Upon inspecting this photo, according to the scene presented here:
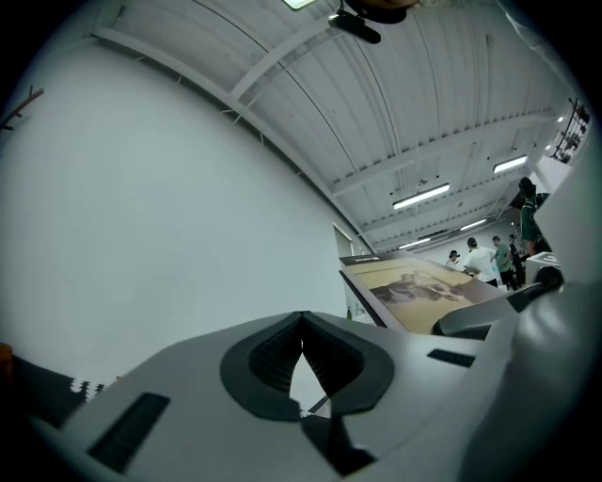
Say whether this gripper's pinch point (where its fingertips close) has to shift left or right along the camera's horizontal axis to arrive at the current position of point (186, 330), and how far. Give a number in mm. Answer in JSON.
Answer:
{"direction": "left", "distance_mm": 526}

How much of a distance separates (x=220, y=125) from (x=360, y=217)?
3.30 meters

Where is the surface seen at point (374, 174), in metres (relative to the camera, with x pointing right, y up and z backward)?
(1.136, 1.061, -1.897)

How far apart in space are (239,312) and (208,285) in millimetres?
233

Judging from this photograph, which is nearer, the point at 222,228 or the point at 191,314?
the point at 191,314

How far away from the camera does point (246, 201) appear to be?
1.04 meters

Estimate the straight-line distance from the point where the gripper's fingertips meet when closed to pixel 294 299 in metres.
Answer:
1.11

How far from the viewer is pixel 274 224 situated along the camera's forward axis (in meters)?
1.23

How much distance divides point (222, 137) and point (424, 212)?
4.16m

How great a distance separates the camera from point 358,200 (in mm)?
2760

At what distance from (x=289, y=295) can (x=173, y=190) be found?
106.8 centimetres

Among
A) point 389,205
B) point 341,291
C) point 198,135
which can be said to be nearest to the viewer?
point 198,135

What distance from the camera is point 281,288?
1066mm

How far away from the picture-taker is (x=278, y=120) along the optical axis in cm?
134.0

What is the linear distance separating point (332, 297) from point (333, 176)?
6.067 ft

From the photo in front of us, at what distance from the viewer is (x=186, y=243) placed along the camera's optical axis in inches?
24.35

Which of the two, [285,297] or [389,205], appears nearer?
[285,297]

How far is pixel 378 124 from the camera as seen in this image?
4.377 feet

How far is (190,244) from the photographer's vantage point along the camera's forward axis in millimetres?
634

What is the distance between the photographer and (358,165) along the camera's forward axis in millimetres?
1955

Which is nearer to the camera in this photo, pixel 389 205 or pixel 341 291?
pixel 341 291

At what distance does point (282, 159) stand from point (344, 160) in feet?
3.02

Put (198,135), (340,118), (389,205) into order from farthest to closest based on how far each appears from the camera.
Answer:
1. (389,205)
2. (340,118)
3. (198,135)

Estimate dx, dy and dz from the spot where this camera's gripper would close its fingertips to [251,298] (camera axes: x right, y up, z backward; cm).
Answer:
(-31.1, -28.9, -71.9)

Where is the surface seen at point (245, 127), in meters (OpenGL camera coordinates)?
(-0.615, 1.321, -1.285)

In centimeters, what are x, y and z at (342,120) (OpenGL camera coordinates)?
(50.7, 147.0, -134.3)

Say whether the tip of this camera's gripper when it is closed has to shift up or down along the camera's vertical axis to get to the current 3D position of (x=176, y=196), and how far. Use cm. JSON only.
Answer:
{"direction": "up", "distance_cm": 31.9}
